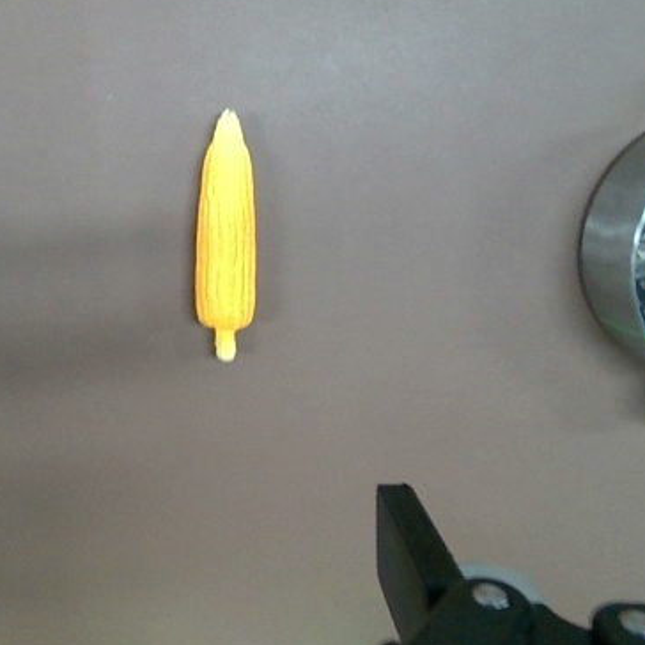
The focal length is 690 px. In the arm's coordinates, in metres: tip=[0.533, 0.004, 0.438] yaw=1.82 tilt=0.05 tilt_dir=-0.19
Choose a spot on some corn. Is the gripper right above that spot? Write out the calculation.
Corn: at (224, 256)
Spot straight below the gripper: (213, 241)
Offset right in the image ≈ 0.008 m
Offset up in the image ≈ -0.011 m
Image right, in the arm's axes = (cos(yaw), sin(yaw)) = (cos(1.82), sin(1.82)) = (-0.247, 0.969)
Image up, in the arm's axes = (-sin(yaw), cos(yaw)) = (-0.969, -0.247)
Move = offset right × image right + offset up × image up = 0.008 × (-0.247, 0.969) + (-0.011) × (-0.969, -0.247) = (0.009, 0.010) m
Target = tip + move = (0.533, 0.004) + (0.009, 0.010) = (0.542, 0.014) m
Distance to move = √(0.009² + 0.010²) = 0.013 m
Lined up (within 0.02 m)? 0.013 < 0.02, so yes
